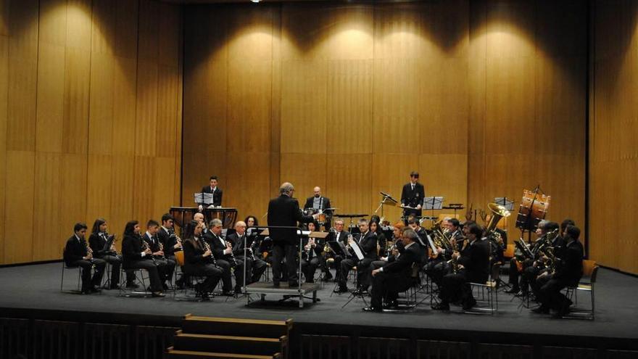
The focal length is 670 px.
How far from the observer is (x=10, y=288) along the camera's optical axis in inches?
407

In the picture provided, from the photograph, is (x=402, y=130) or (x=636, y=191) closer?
(x=636, y=191)

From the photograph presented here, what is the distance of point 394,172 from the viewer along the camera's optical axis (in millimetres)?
15789

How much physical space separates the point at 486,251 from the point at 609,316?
1.74m

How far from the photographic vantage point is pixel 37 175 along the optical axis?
538 inches

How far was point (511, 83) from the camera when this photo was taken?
15.5 metres

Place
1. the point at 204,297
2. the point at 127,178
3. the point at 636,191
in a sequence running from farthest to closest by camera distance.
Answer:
1. the point at 127,178
2. the point at 636,191
3. the point at 204,297

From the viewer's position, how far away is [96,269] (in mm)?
10391

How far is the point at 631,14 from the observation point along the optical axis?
42.5ft

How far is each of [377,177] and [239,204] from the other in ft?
11.4

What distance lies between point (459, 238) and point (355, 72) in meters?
6.70

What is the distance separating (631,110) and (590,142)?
2.25 metres

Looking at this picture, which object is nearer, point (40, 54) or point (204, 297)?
point (204, 297)

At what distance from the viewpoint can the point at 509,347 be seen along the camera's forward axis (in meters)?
7.20

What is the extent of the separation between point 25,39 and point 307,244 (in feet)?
24.1

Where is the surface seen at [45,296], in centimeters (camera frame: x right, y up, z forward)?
(-395, -169, 963)

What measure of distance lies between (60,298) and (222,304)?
2363mm

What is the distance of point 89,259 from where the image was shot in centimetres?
1024

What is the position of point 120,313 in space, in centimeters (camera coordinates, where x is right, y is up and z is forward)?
(-242, -164, 814)

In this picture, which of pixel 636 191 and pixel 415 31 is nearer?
pixel 636 191

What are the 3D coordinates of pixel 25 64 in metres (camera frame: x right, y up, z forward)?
(-5.93, 2.33, 13.48)

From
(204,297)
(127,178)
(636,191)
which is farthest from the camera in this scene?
(127,178)

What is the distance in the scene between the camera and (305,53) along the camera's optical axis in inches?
637
